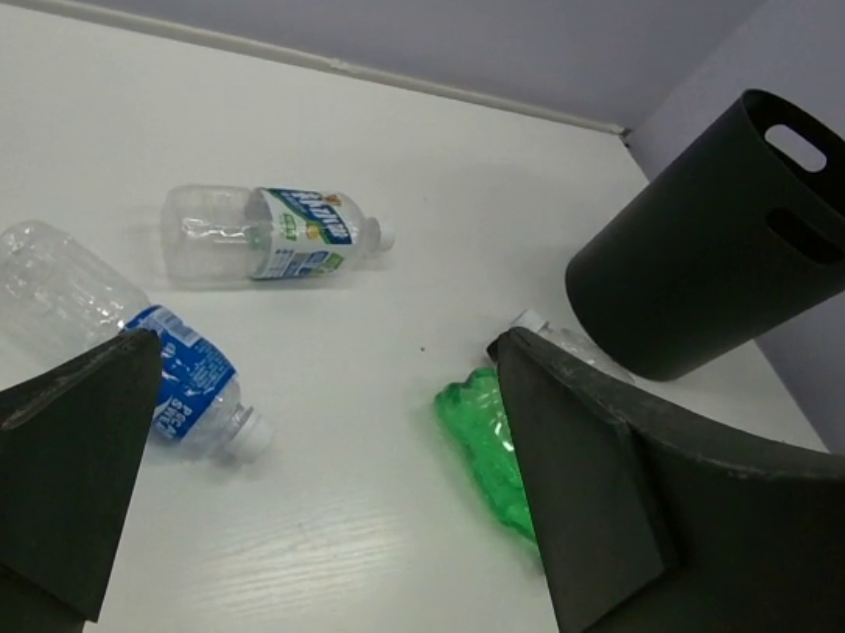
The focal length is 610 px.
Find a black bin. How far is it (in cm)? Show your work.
Location: (730, 244)
Edge pixels: (658, 178), (792, 316)
Span in pixels = √((792 − 658)² + (316 − 178)²) = 192 px
Actual span ≈ 16.9 cm
Depth = focal length × actual span ÷ span in pixels = 610 × 16.9 ÷ 192 = 53.7 cm
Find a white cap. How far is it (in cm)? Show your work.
Location: (252, 437)
Edge pixels: (239, 459), (263, 420)
Span in pixels = √((263 − 239)² + (459 − 420)²) = 46 px
Actual span ≈ 2.8 cm
Depth = focal length × actual span ÷ span in pixels = 610 × 2.8 ÷ 46 = 37.1 cm
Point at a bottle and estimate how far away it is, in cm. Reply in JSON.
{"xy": [56, 297], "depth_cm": 41.3}
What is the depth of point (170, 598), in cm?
34.6
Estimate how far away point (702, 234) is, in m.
0.53
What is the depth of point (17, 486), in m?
0.09
